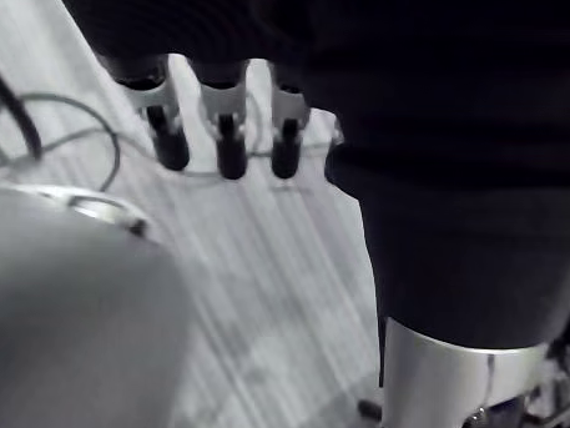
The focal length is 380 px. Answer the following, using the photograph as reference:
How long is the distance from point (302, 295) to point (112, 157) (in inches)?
15.92

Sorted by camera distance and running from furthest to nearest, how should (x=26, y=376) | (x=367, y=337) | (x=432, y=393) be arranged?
(x=367, y=337) > (x=26, y=376) > (x=432, y=393)

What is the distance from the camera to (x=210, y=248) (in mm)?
641

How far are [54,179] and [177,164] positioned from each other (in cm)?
48.6

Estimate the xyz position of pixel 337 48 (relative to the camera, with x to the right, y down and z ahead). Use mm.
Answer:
(8, -25, 60)

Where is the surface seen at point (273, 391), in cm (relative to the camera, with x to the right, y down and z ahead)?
(-1.9, 31.5, 64.0)

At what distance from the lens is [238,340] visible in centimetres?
63.2

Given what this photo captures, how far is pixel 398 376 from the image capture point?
76 mm

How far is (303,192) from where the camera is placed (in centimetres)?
73.0

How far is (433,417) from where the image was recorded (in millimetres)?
75

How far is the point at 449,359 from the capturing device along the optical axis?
2.62 inches

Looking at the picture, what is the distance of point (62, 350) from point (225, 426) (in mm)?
538

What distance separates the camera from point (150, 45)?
0.097 meters

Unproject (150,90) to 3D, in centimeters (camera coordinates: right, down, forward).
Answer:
(-4.8, -4.3, 13.5)

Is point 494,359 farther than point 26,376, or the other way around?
point 26,376

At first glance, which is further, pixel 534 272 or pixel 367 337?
pixel 367 337

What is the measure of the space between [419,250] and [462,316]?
14 millimetres

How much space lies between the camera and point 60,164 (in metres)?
0.574

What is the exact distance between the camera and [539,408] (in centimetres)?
81.1

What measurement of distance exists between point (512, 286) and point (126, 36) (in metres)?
0.098

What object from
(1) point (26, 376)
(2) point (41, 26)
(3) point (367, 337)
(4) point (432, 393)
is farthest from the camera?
(3) point (367, 337)

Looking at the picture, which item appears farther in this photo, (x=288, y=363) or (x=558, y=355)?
(x=558, y=355)

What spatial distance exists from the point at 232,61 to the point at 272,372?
636 mm
